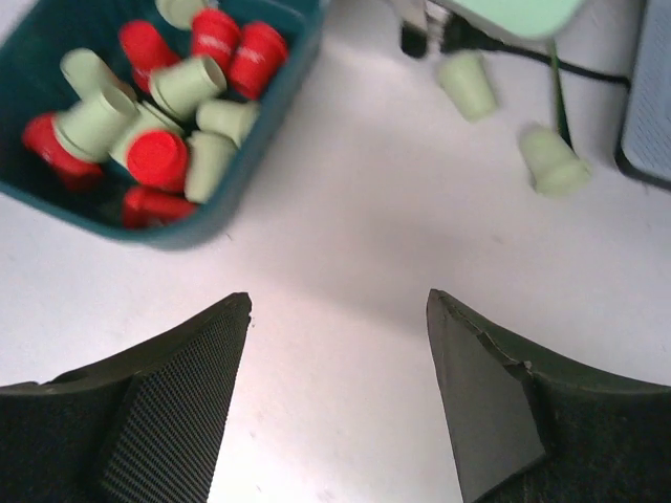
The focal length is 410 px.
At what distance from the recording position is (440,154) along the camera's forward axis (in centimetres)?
30.3

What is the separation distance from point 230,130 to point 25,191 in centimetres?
12.6

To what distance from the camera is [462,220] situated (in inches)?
11.39

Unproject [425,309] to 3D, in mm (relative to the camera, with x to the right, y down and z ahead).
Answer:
(57, 36, 271)

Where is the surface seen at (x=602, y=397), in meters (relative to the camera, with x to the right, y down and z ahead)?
(0.032, 0.018, 0.050)

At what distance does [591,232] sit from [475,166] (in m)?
0.095

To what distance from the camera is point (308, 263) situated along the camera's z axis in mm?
275

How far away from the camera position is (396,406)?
0.829ft

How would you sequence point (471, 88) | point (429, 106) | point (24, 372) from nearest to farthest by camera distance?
point (24, 372) → point (471, 88) → point (429, 106)

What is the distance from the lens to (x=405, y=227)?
0.286m

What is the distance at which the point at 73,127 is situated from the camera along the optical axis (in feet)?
0.798

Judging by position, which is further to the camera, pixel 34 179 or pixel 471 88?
pixel 471 88

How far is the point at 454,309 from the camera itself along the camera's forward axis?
0.120m

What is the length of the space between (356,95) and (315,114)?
36 millimetres

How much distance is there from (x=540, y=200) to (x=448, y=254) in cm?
8.2

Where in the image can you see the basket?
(215, 222)

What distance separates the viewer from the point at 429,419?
252mm

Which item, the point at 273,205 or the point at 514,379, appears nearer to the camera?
the point at 514,379
